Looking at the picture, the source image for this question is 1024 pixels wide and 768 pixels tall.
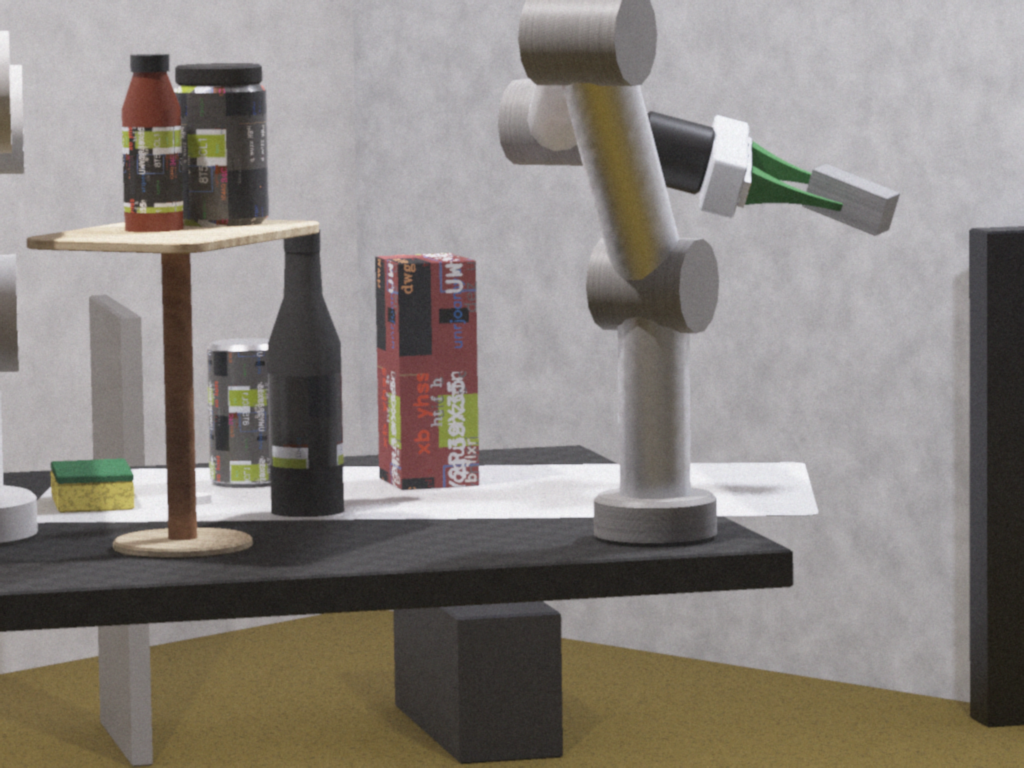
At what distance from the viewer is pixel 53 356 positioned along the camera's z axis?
24.027ft

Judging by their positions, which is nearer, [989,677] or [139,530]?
[139,530]

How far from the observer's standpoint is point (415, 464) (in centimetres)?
345.0

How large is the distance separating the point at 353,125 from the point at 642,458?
4.72 meters

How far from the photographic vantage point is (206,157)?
3.14 meters

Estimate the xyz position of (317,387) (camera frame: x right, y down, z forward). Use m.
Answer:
(-0.157, 0.003, 3.298)

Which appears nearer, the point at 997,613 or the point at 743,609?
the point at 997,613

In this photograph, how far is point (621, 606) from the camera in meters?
7.45

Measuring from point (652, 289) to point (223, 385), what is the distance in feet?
1.66

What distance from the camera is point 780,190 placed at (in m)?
3.44

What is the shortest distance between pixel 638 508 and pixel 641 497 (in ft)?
0.07

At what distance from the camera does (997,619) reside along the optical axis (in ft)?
21.89

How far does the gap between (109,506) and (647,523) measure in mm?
490

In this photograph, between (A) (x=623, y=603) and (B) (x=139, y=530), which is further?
(A) (x=623, y=603)

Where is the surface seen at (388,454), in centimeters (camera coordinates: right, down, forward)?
(-10.5, 6.0, 348.6)

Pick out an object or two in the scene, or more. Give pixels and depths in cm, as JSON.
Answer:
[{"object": "jar", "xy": [223, 144], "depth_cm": 314.1}, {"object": "box", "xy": [427, 371], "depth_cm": 344.3}]

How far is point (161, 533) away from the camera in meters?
3.19

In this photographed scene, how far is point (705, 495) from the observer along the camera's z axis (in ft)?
10.37
